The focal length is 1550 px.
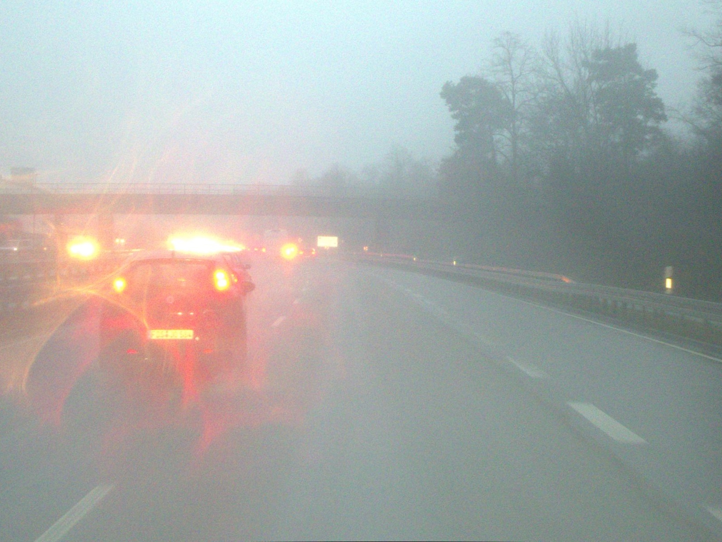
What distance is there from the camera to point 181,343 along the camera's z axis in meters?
16.4

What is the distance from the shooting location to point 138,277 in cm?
1639

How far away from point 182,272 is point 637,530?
8830mm

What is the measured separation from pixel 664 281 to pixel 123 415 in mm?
16883

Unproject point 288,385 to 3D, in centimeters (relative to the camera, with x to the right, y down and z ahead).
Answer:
(-77, 121, 1636)

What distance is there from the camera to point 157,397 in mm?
16268

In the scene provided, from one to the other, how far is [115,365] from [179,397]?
30.0 inches

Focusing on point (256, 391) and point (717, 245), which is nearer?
point (256, 391)

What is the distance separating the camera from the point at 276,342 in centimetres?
1639

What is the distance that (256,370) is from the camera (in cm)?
1641

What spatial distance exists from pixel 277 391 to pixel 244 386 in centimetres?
37

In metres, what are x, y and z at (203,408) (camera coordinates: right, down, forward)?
(-1.66, 1.44, 16.31)

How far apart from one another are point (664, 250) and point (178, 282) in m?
16.1

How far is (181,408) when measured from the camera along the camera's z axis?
1630 centimetres

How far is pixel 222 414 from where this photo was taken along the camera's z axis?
1637cm

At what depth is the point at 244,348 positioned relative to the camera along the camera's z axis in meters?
16.4

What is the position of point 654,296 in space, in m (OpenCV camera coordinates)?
(5.80, 0.51, 30.49)

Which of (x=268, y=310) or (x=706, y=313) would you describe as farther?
(x=706, y=313)

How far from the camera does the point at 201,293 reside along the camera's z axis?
1638cm

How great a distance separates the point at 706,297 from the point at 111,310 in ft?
55.8

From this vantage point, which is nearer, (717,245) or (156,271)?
(156,271)
